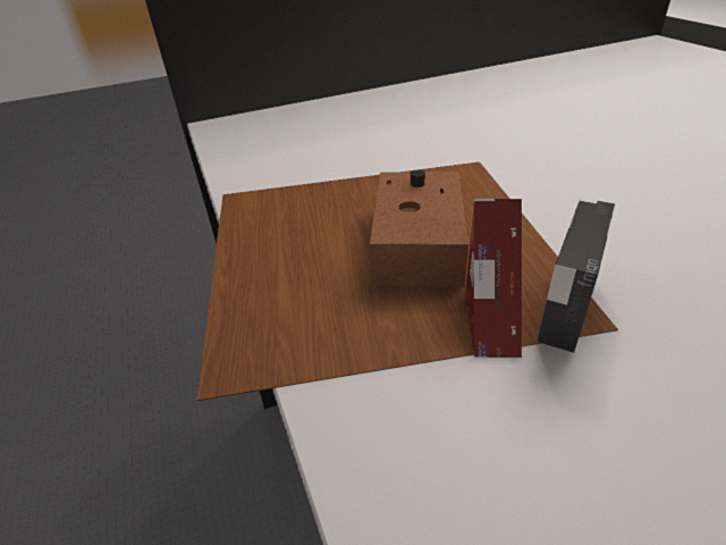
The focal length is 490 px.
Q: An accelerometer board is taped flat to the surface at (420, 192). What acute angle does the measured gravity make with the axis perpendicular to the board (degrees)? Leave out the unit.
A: 2
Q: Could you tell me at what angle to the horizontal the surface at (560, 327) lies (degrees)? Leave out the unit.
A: 90
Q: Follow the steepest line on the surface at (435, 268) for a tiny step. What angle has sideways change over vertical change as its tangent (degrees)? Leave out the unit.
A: 0
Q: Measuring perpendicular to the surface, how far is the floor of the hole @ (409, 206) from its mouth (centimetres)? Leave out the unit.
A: 0.8
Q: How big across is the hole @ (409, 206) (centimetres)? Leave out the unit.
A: 2.4
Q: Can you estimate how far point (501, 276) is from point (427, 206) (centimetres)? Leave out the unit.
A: 14.1
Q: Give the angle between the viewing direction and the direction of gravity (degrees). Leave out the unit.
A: 52
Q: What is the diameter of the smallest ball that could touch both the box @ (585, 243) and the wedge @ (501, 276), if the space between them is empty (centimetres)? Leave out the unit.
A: 1.7
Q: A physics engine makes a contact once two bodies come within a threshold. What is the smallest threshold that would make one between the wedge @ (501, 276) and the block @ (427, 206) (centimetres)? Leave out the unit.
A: 1.0
